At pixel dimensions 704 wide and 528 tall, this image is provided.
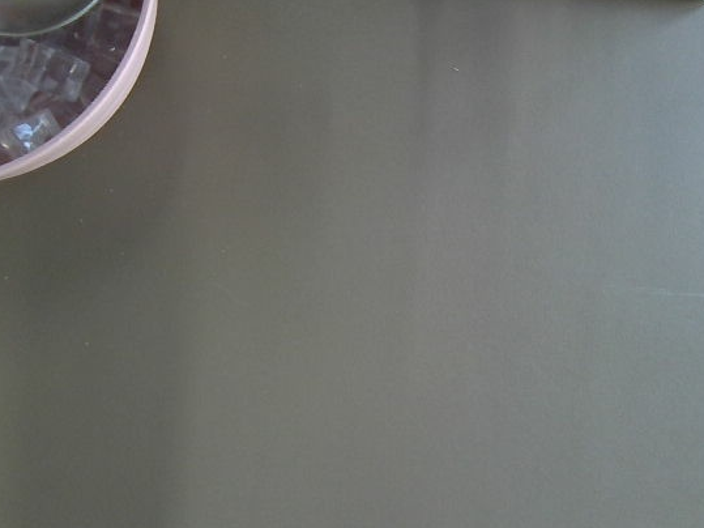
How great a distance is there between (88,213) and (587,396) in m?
0.32

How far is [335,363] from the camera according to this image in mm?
359

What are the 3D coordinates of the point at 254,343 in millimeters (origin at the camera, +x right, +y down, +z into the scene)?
(-57, 46, 354)

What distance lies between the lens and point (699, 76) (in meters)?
0.38

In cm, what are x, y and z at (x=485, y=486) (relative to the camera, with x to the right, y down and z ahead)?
(8.1, 13.5, 36.8)

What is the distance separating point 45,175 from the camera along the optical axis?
341 mm

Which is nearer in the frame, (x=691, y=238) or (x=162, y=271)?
(x=162, y=271)

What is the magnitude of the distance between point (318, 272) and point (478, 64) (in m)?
0.16

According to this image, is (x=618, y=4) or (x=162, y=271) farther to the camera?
(x=618, y=4)

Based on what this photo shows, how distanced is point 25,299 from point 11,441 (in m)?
0.08

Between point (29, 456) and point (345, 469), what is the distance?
7.13 inches

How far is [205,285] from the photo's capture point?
0.35 meters

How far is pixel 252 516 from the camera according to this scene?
0.35 metres

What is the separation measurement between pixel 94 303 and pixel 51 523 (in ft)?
0.42

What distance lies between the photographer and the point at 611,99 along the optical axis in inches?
14.64

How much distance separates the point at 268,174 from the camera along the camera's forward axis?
353 mm

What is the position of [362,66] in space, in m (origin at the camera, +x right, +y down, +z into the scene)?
(0.006, -0.118, 0.357)

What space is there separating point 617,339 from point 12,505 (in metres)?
0.37

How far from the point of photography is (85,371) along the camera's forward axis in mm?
345

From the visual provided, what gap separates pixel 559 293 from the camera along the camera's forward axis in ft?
1.22
